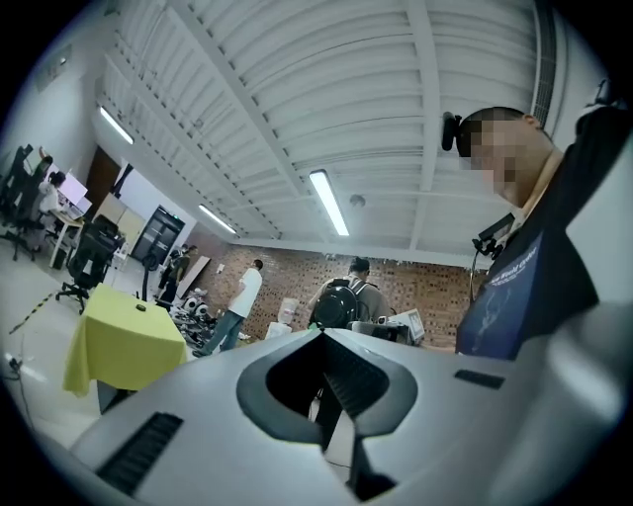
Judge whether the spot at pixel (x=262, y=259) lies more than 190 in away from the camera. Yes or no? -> No
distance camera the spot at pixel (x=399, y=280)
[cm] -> 232.1 cm, roughly.
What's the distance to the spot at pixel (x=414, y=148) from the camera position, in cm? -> The spot at pixel (x=414, y=148) sits about 122.6 cm away.
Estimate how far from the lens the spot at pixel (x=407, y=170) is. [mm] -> The spot at pixel (x=407, y=170) sits about 1487 mm away.
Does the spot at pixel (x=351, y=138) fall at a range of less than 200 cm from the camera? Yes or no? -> Yes
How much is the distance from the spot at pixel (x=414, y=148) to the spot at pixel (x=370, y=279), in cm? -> ~202.9 cm
